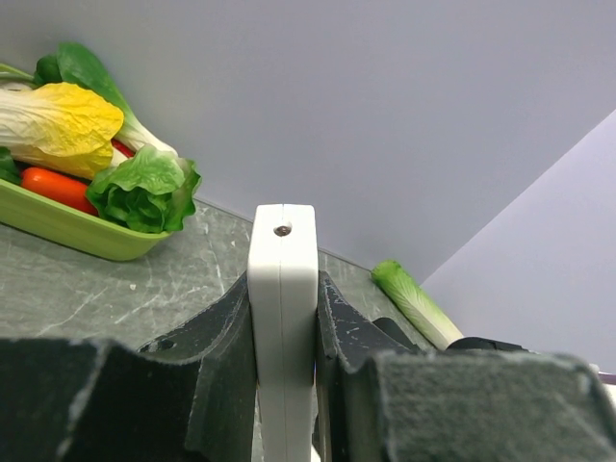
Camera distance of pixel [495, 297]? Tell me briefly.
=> Roughly 953 mm from the viewpoint.
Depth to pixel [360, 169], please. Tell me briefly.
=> About 856 mm.
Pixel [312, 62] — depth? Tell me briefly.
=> 684 mm, roughly.
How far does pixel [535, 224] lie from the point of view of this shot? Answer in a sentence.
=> That's 937 mm.
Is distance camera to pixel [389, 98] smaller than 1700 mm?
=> Yes.
